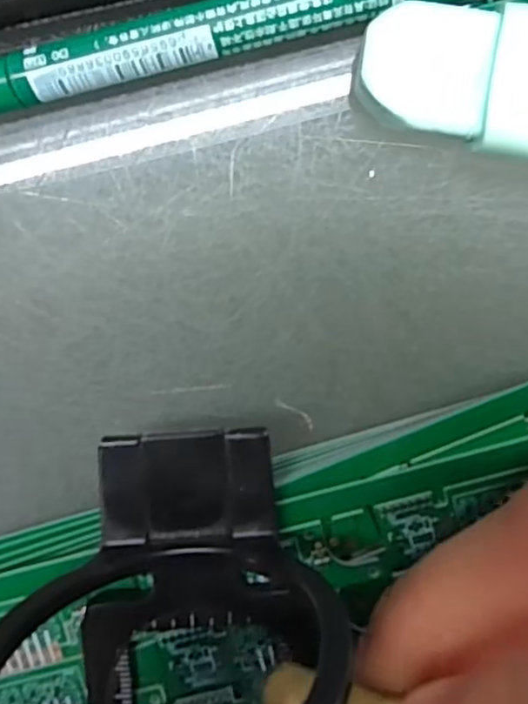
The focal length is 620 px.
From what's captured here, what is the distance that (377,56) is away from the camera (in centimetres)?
9.1

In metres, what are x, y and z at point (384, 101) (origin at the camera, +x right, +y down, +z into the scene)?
(0.019, -0.041, 0.093)

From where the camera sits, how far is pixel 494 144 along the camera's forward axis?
9.3 centimetres

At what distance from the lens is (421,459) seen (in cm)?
11.2

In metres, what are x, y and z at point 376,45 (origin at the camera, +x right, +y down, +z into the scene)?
(0.018, -0.049, 0.091)

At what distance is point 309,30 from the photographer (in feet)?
0.313

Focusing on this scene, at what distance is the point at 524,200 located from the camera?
10.9cm

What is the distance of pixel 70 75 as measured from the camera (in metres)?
0.097

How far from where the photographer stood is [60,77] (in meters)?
0.097

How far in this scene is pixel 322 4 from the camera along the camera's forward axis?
0.302ft

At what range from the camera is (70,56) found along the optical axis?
0.095 m
